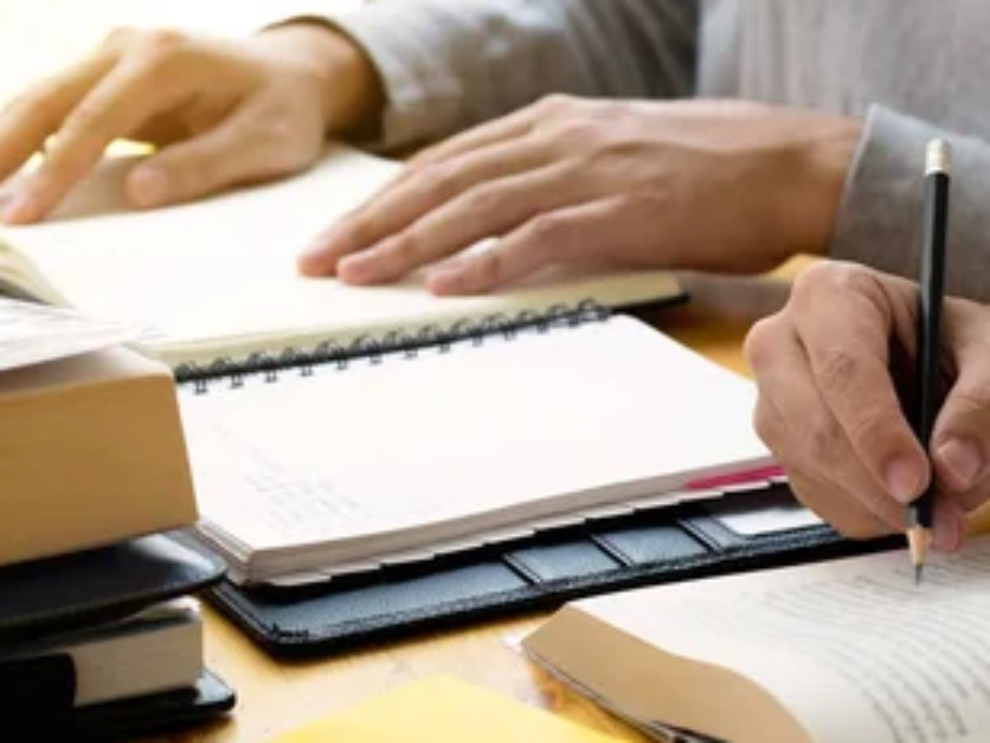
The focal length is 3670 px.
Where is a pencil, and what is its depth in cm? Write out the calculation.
Pixel: (930, 339)
Endpoints: (917, 583), (936, 139)
Size in the image = √((936 − 917)² + (583 − 139)²) = 444 px
Real size ≈ 13.0 cm
Distance = focal length × real size ÷ size in the image = 3670 × 13.0 ÷ 444 = 107.5 cm
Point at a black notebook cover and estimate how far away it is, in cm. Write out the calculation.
Pixel: (522, 574)
Endpoints: (239, 625), (895, 541)
Size in the image = √((895 − 239)² + (625 − 541)²) = 661 px
Real size ≈ 19.2 cm
Distance = focal length × real size ÷ size in the image = 3670 × 19.2 ÷ 661 = 106.6 cm
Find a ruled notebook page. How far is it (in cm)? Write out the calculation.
Pixel: (458, 442)
Endpoints: (200, 480), (753, 397)
Size in the image = √((753 − 200)² + (480 − 397)²) = 559 px
Real size ≈ 17.4 cm
Distance = focal length × real size ÷ size in the image = 3670 × 17.4 ÷ 559 = 114.2 cm
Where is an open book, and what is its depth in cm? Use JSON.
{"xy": [229, 268], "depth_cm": 135.8}
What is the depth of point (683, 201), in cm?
136.3
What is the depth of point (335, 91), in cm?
156.6
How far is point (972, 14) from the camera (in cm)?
149.5
